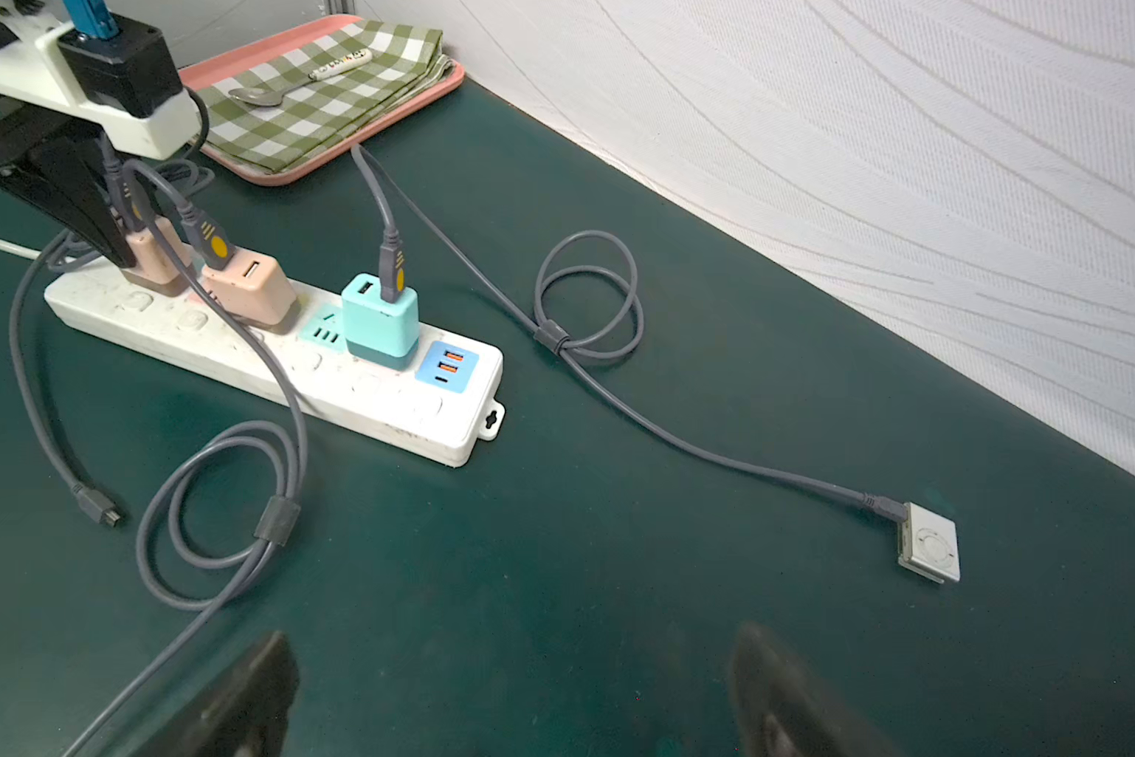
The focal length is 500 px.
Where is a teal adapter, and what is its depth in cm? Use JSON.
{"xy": [380, 325], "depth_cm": 30.1}
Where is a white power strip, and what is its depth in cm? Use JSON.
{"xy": [424, 408], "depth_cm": 31.6}
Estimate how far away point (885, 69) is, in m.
0.39
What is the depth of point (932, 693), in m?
0.28
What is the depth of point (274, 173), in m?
0.47
